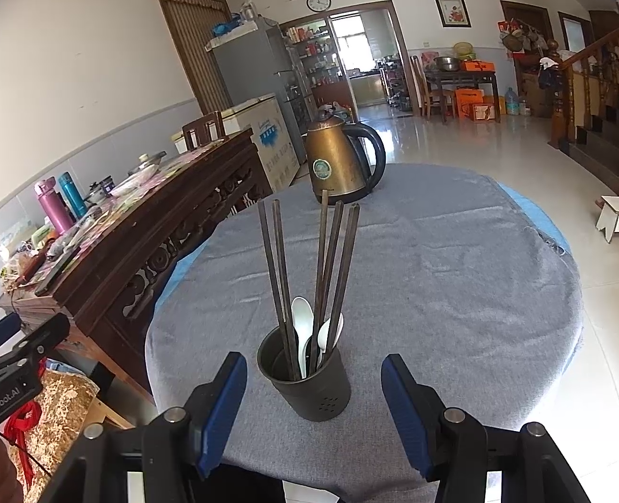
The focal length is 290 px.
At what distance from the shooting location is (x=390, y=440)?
25.3 cm

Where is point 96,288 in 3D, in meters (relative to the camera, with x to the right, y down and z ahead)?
(-0.425, 0.062, 0.469)

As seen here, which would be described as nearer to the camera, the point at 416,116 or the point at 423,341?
the point at 423,341

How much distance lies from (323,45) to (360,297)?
4812 millimetres

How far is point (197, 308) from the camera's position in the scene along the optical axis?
21.35 inches

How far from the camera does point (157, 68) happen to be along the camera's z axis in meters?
1.831

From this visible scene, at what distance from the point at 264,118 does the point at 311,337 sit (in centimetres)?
233.6

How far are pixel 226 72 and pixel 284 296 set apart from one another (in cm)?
324.5

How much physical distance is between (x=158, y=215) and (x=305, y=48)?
452.7 centimetres

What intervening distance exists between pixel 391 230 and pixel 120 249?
57.1 centimetres

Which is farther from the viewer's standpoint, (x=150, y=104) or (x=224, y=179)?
(x=150, y=104)

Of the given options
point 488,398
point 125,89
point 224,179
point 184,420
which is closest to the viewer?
point 184,420

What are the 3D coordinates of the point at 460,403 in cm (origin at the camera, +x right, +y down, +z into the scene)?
(16.8, 16.4, 25.9)

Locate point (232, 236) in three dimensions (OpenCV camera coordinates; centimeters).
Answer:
(-20.3, -4.0, 75.3)

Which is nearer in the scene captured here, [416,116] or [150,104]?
[150,104]

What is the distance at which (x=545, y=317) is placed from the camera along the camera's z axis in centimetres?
29.8

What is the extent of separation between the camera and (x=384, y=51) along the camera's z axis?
387.0 centimetres

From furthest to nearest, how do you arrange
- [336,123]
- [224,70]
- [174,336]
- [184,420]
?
[224,70], [336,123], [174,336], [184,420]

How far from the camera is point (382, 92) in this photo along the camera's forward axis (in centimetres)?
443.5

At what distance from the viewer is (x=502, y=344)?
0.297 meters

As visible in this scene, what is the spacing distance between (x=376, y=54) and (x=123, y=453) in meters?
5.262

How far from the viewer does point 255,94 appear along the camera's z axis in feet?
9.212

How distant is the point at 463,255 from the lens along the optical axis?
45.2cm
